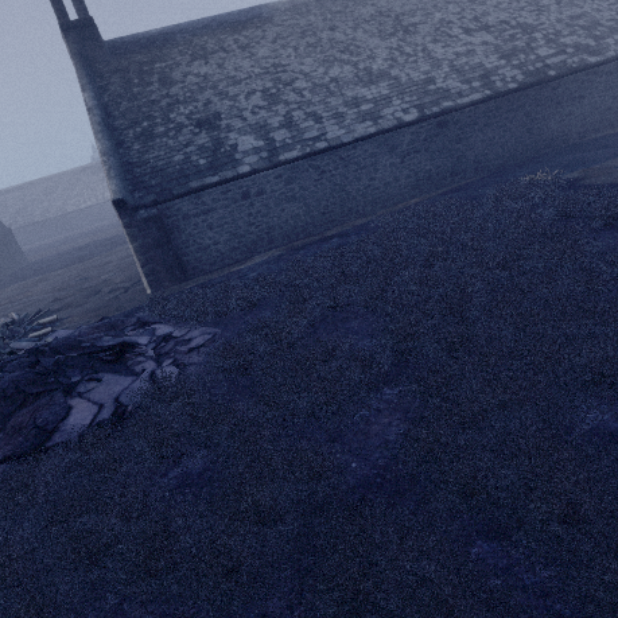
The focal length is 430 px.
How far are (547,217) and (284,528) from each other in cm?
976

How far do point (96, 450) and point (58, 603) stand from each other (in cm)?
238

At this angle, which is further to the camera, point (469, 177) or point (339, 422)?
point (469, 177)

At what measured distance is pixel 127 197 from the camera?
1419cm

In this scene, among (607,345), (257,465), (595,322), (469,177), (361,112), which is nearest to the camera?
(257,465)

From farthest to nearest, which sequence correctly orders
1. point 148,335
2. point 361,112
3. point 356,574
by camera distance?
point 361,112, point 148,335, point 356,574

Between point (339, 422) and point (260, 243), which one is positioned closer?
point (339, 422)

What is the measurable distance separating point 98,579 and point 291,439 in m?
2.37

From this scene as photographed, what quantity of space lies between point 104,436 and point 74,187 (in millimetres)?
76155

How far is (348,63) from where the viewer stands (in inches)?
726

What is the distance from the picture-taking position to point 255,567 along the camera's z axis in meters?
3.63

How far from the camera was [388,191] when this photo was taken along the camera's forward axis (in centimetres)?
1760

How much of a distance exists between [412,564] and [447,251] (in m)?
7.92

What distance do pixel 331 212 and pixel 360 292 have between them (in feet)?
28.8

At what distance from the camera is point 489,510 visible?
140 inches

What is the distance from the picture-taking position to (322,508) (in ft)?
14.2

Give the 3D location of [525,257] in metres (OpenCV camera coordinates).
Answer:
(4.02, -0.92, 8.33)

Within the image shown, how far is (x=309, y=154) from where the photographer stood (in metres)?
15.9

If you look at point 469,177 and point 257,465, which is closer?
point 257,465

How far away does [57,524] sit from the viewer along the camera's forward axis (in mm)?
4450

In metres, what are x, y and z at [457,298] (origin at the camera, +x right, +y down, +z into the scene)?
(2.63, -0.17, 7.89)

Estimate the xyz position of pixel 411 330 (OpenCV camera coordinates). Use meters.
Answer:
(1.57, 0.35, 6.76)

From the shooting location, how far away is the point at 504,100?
726 inches
